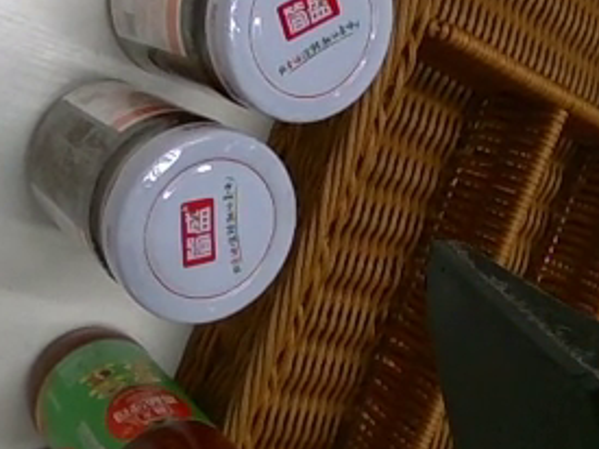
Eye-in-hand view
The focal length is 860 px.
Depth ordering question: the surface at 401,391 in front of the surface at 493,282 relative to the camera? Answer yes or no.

No.

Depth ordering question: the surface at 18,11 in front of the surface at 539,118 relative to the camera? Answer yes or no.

Yes.

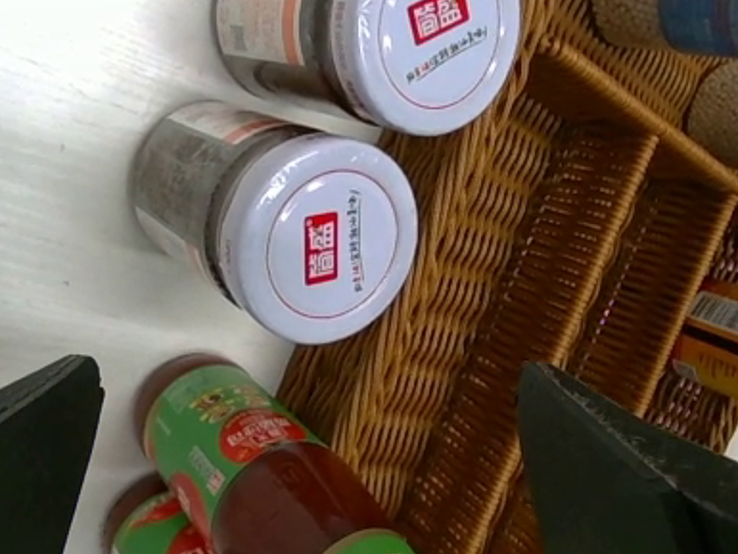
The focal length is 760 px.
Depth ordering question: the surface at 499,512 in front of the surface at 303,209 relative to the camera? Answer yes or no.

No.

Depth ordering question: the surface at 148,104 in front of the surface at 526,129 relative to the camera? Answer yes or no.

Yes.

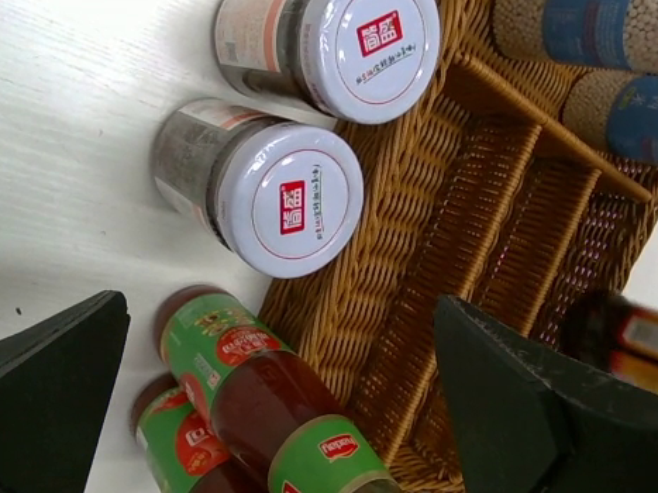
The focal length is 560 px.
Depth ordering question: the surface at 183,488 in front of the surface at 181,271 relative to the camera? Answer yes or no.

Yes.

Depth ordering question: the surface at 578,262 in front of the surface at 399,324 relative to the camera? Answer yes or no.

No.

